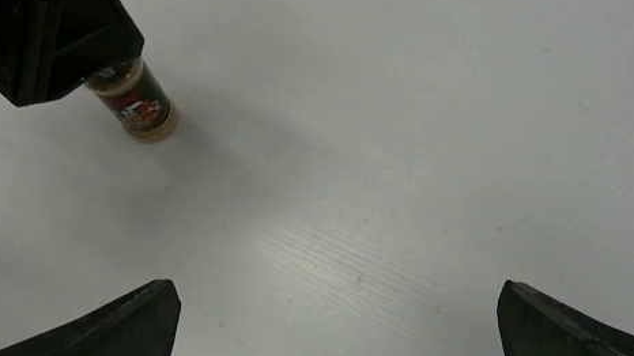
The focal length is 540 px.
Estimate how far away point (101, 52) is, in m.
0.27
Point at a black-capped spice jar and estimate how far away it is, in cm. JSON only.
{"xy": [128, 90], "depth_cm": 32.1}
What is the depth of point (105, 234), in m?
0.36
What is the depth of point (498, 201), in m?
0.36
